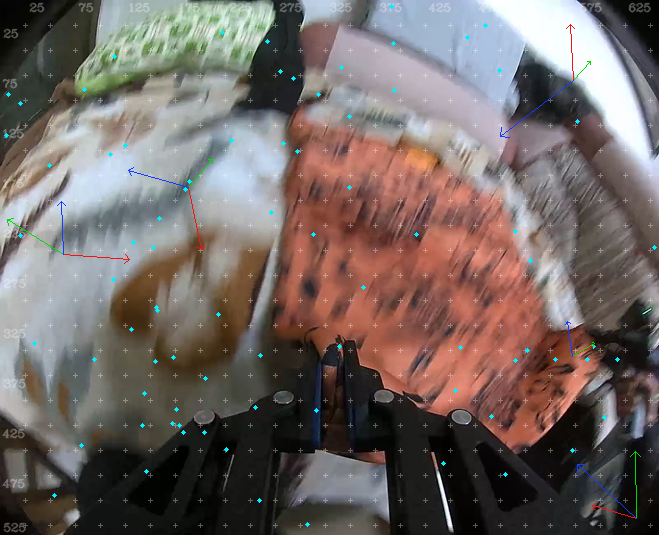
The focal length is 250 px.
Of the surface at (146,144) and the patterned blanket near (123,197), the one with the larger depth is the surface at (146,144).
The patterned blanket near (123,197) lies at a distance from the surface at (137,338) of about 149 mm.
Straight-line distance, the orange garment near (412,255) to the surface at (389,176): 123 mm.
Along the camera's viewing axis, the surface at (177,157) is 224 mm out.
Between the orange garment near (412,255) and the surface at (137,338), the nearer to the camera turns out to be the surface at (137,338).
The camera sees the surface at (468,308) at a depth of 267 mm.
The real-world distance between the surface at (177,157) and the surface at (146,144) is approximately 73 mm.
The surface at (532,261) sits 444 mm from the camera.
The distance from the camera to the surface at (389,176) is 317 mm.
